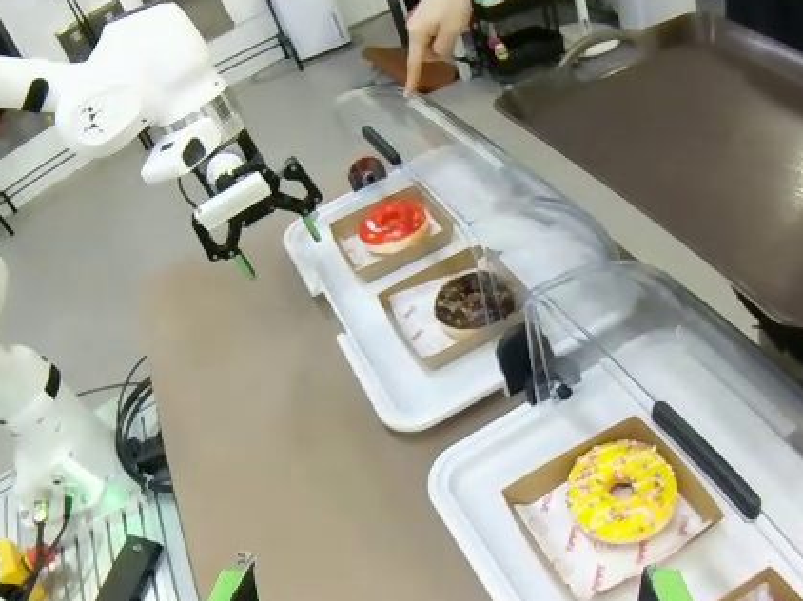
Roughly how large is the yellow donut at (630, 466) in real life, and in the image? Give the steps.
Real size ~ 9.2 cm
Edge pixels: (567, 491), (676, 491)
Size in pixels = 676 - 567 = 109 px
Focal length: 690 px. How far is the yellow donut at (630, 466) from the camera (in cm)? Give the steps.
Distance = focal length * real size / size in pixels = 690 * 9.2 / 109 = 58.2 cm
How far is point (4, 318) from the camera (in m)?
2.910
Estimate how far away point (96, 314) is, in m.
2.650
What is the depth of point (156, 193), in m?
3.213
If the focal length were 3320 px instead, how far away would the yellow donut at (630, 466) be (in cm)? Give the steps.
Distance = focal length * real size / size in pixels = 3320 * 9.2 / 109 = 280.2 cm
